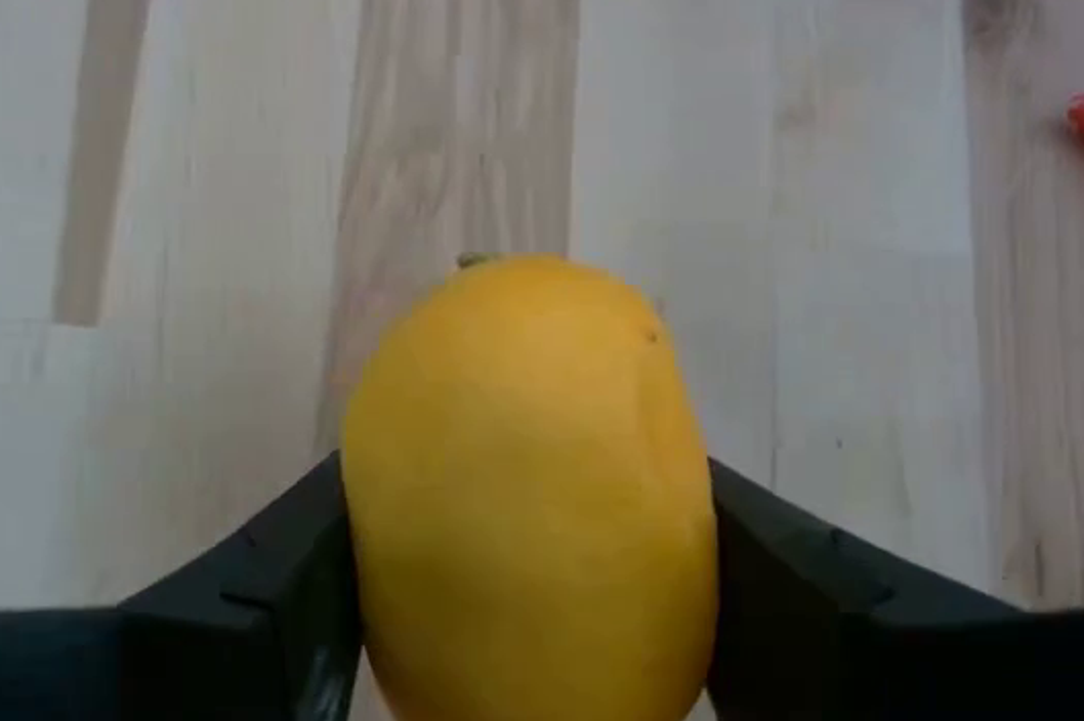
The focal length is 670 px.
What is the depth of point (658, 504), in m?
0.08
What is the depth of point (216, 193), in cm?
13.2
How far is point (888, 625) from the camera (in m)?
0.06
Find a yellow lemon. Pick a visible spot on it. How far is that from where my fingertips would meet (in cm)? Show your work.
Where the fingertips would meet: at (517, 477), depth ~ 10.9 cm
Yellow lemon: at (527, 482), depth ~ 7.3 cm
Forward = object depth - fingertip depth = 7.3 - 10.9 = -3.6 cm
Right of the fingertips ~ -0.2 cm
Down from the fingertips ~ -0.6 cm
Total distance = sqrt(forward**2 + right**2 + down**2) = sqrt((-3.6)**2 + (-0.2)**2 + (-0.6)**2) = 3.7 cm
